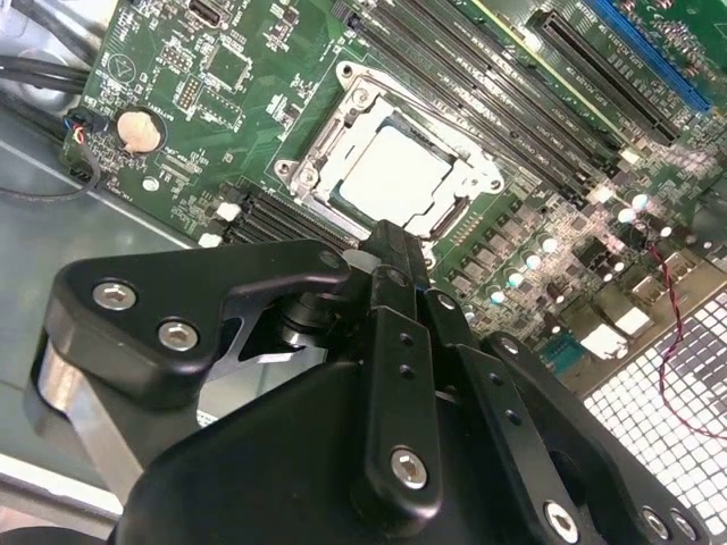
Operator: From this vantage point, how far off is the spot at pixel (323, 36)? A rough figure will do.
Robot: 8 in
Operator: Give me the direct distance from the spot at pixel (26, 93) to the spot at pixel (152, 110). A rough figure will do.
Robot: 3 in
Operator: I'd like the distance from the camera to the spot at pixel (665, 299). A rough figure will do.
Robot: 10 in
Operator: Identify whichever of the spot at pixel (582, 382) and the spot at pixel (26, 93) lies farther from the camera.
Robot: the spot at pixel (582, 382)
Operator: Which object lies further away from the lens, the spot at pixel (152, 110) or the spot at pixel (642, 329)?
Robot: the spot at pixel (642, 329)
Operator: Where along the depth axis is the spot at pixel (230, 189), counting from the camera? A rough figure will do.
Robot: 9 in
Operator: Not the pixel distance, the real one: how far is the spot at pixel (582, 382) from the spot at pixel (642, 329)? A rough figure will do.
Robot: 2 in
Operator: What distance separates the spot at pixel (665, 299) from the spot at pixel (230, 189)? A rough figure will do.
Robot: 10 in
